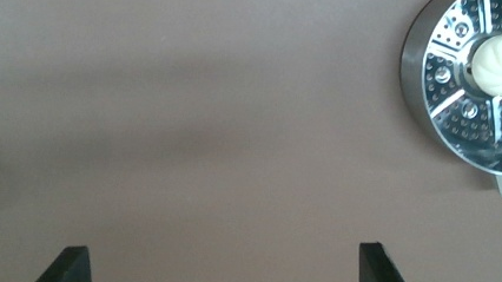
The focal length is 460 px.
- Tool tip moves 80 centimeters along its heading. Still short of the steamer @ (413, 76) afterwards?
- No
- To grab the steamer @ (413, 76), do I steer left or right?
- Right
